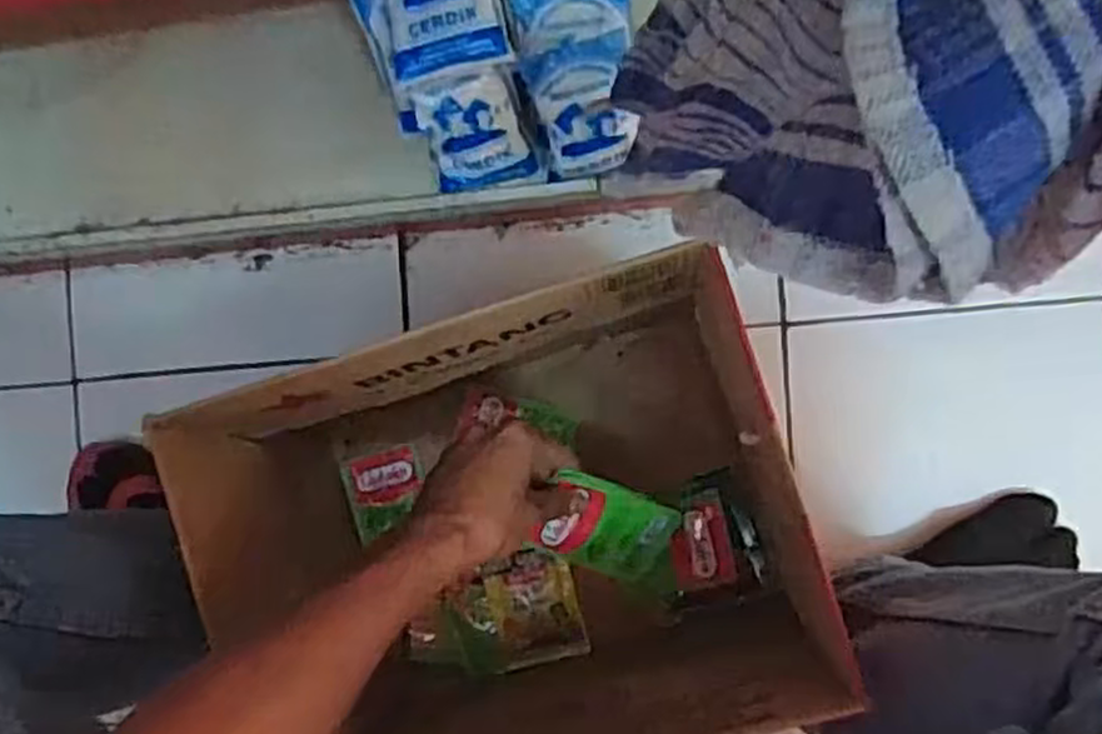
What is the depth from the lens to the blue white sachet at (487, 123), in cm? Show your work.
Edges: (460, 76), (496, 188)
Real span across the view ≈ 8.4 cm
Span in the image = √((496 − 460)² + (188 − 76)²) = 118 px
Focal length ≈ 930 px
Distance from the camera = focal length × real span / span in the image = 930 × 8.4 / 118 = 66.2 cm
